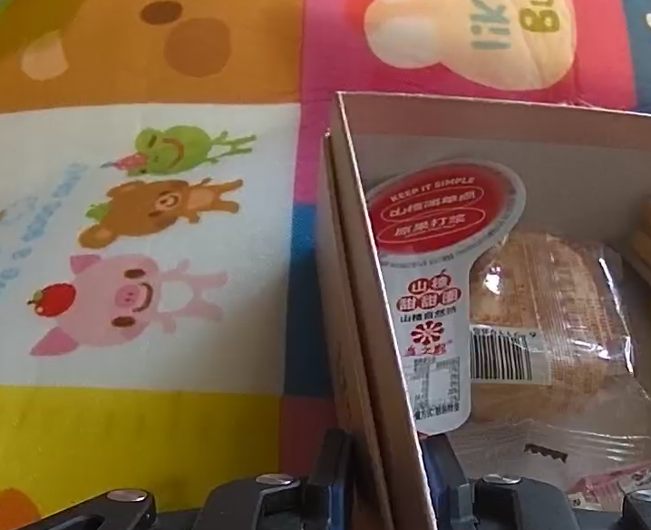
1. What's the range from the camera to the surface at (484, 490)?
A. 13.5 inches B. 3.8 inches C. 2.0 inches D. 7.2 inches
B
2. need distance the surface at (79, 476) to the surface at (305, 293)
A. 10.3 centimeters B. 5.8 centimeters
A
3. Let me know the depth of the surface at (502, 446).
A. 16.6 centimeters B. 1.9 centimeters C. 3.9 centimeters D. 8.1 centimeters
A
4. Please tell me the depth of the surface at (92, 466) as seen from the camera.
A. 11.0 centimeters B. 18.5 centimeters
B
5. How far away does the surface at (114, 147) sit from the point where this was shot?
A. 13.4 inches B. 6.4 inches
A
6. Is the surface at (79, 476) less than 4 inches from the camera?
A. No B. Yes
A
